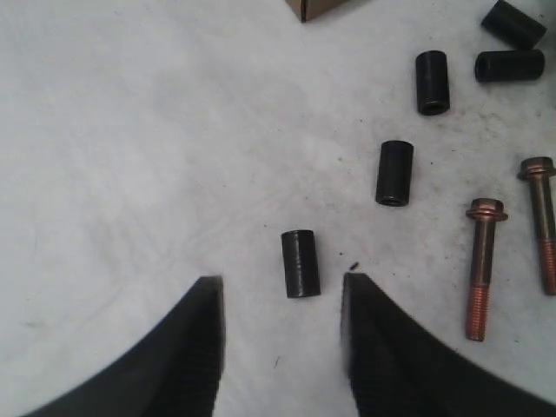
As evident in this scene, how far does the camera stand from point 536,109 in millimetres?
256

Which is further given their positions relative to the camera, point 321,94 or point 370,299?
point 321,94

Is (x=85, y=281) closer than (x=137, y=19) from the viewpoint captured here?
Yes

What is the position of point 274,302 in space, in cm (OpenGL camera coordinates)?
(-0.2, -5.9, -22.5)

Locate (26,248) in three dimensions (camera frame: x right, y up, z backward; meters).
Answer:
(-0.136, -0.031, -0.233)

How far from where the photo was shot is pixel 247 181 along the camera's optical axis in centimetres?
24.5

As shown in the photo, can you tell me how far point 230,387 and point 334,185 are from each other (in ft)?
0.390

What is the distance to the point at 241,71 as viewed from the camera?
10.49 inches

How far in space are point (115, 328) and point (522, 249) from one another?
218 mm

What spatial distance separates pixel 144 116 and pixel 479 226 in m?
0.199

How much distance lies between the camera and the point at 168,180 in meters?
0.245

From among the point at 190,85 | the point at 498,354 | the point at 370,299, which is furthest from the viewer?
the point at 190,85

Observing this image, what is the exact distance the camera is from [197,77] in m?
0.265

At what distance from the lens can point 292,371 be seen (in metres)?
0.216

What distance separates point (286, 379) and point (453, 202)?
13.1 centimetres

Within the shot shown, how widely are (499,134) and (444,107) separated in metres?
0.037

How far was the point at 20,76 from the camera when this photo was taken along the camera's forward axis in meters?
0.265

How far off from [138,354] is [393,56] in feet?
0.787

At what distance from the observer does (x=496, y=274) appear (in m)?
0.230

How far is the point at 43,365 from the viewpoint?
0.216m

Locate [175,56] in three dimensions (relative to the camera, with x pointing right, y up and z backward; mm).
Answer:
(-64, 84, -270)

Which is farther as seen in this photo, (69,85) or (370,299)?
(69,85)

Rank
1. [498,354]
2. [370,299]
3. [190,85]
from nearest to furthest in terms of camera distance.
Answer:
[370,299] < [498,354] < [190,85]
